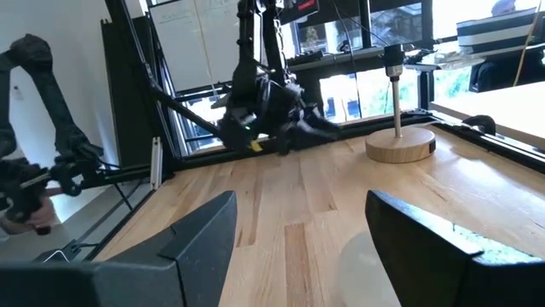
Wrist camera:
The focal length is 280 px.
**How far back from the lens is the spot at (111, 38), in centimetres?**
around 277.0cm

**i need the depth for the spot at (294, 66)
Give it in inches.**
around 40.2in

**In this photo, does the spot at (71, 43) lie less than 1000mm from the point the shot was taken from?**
nope

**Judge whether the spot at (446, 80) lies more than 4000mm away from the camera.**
nope

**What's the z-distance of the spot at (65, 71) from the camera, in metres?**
around 2.699m

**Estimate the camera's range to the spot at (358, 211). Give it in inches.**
around 16.7in

